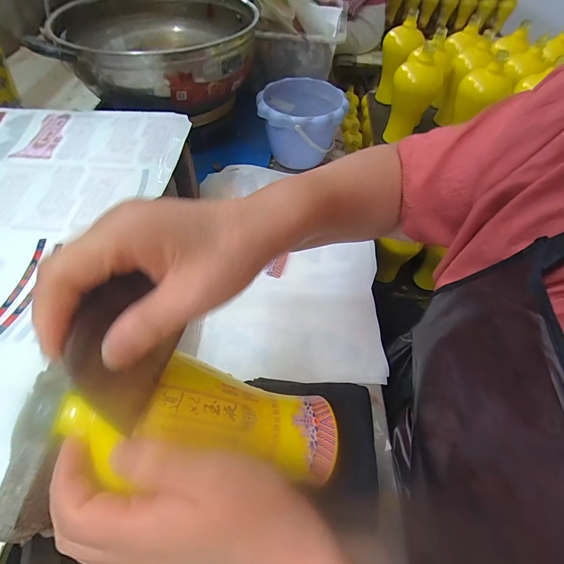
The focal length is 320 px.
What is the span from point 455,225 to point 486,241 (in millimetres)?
38

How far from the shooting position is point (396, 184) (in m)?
0.294

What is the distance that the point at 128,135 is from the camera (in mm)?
428

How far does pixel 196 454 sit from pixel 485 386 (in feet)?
0.634

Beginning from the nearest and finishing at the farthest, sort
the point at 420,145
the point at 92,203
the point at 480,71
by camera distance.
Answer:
the point at 420,145
the point at 92,203
the point at 480,71

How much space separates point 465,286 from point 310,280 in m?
0.223

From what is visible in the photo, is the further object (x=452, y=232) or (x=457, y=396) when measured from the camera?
(x=452, y=232)

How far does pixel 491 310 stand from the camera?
0.743 feet

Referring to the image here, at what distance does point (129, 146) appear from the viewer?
41.1 cm

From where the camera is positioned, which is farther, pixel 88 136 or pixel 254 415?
pixel 88 136

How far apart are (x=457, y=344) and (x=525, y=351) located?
0.048 m

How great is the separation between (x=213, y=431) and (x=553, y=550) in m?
0.187

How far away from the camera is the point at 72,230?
339 millimetres

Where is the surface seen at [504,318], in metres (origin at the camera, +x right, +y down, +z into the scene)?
(0.149, 0.025, 0.215)

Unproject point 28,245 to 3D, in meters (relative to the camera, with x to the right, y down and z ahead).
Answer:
(-0.255, -0.037, 0.321)

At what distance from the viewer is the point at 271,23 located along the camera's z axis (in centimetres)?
70.9

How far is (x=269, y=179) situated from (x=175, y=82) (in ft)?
0.694

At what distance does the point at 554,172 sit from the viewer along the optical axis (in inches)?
7.71

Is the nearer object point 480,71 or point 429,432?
point 429,432

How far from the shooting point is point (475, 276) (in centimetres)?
25.9

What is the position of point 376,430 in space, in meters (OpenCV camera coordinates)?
(0.104, 0.163, 0.351)

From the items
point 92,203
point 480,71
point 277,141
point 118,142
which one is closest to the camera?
point 92,203

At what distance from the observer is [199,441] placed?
192mm
